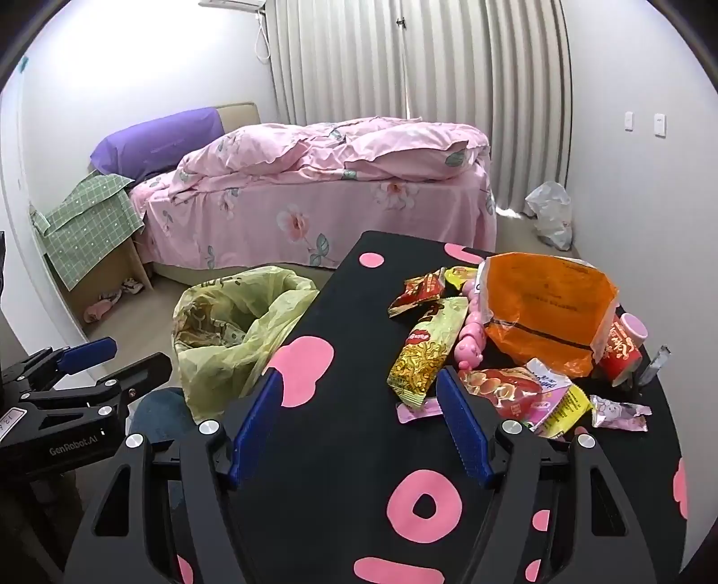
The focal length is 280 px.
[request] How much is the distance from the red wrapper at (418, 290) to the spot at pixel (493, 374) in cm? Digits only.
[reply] 12.7
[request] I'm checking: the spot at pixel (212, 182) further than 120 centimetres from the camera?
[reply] No
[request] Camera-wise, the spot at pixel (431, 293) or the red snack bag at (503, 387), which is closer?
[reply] red snack bag at (503, 387)
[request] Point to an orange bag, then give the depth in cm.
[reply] (548, 310), 23.4 centimetres
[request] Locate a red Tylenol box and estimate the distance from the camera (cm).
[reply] Not in the image
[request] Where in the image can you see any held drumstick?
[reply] Held drumstick not visible
